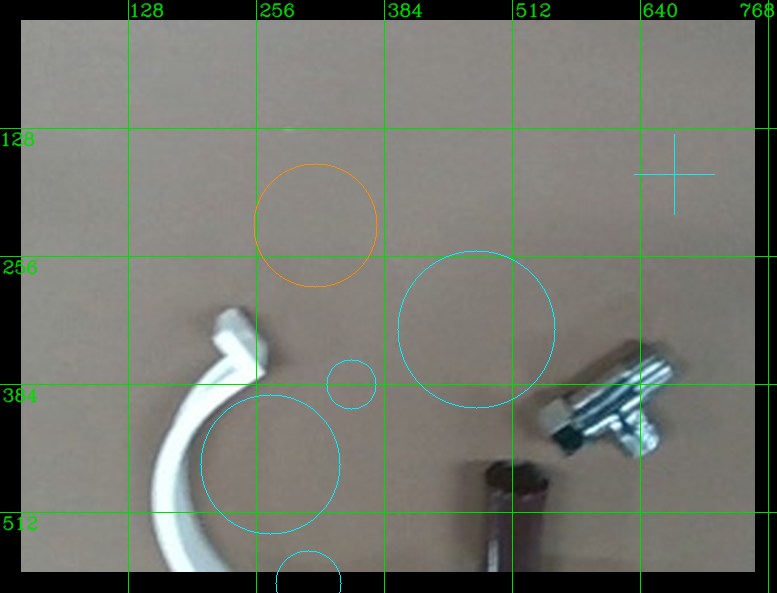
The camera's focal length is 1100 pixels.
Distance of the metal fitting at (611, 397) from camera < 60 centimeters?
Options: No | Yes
Yes

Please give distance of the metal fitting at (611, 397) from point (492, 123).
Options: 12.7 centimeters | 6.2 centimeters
12.7 centimeters

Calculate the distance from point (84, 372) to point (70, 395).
1.4 centimeters.

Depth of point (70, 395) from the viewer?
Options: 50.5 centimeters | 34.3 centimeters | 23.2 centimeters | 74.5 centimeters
50.5 centimeters

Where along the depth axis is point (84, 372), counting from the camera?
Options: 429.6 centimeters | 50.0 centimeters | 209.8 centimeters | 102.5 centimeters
50.0 centimeters

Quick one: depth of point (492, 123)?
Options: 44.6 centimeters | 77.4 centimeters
44.6 centimeters

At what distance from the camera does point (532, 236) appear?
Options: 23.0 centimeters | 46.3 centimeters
46.3 centimeters

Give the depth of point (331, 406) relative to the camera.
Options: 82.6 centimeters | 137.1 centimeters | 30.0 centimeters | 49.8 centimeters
49.8 centimeters

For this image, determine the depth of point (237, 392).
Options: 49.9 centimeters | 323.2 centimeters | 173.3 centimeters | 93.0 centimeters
49.9 centimeters

